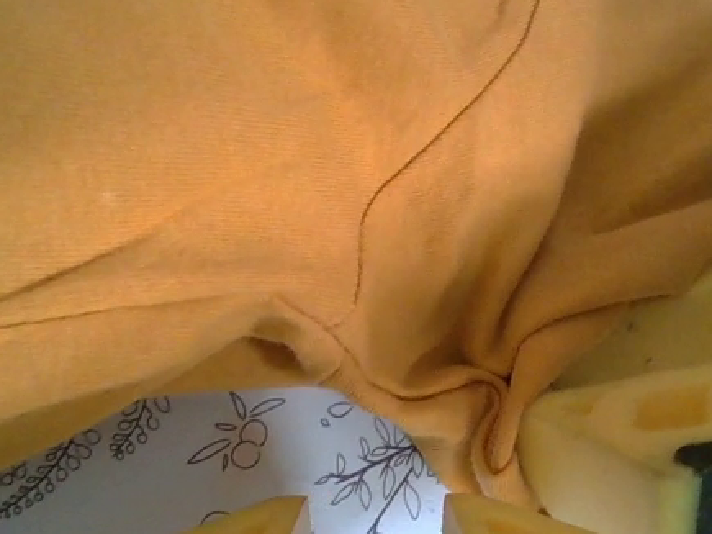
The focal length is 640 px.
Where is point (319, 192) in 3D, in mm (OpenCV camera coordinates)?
(-6, -12, 101)

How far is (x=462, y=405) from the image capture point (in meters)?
0.116

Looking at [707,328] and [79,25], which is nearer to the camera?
[79,25]

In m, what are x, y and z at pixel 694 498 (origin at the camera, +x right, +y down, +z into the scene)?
(0.041, 0.028, 0.074)

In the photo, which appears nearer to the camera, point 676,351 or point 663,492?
point 663,492

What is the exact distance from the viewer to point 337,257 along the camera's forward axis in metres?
0.103

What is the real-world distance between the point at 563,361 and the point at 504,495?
26mm

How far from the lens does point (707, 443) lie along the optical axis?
0.253 feet

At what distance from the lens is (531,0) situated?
11.5cm

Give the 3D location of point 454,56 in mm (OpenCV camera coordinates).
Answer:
(17, -36, 110)

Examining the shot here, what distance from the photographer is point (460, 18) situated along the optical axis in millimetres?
113

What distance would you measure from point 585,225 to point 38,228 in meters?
0.099

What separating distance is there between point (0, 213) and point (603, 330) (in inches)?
3.86

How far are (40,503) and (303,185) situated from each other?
0.203ft

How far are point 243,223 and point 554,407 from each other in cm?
5.9

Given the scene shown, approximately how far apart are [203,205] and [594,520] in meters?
0.073

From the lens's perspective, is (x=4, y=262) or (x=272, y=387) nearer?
(x=4, y=262)

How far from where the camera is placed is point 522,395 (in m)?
0.111

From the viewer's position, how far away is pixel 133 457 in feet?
0.332

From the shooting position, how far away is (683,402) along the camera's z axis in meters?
0.090

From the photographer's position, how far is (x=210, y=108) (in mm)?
90
